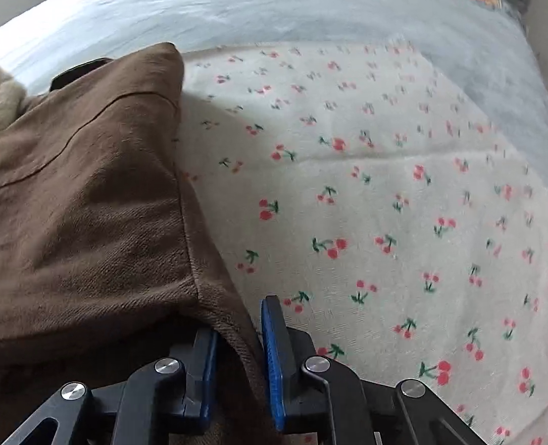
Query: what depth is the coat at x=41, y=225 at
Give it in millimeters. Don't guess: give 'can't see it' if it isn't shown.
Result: About 116mm
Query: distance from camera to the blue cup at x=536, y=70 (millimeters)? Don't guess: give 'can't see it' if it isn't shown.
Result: can't see it
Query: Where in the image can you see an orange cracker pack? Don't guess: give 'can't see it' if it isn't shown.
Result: can't see it
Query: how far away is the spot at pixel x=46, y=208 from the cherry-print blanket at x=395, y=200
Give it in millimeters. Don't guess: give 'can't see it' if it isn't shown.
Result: About 190mm
